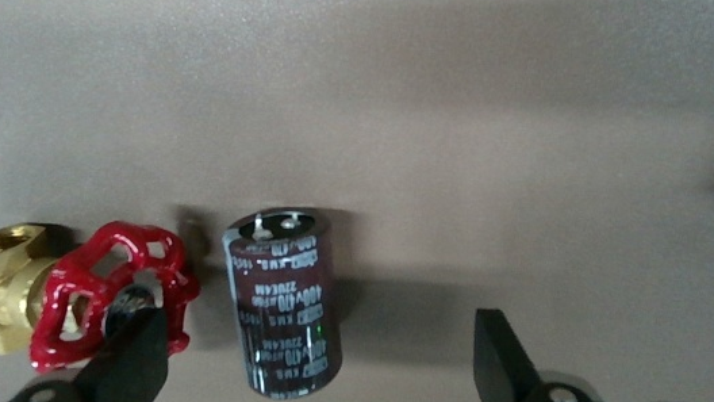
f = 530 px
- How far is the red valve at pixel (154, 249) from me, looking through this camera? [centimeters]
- 16.0 centimeters
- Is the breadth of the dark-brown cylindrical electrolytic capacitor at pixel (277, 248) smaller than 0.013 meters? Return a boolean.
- false
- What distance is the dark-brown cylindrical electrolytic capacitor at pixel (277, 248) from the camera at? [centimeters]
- 13.5 centimeters
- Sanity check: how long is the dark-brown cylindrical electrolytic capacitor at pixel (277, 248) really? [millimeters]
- 52 millimeters
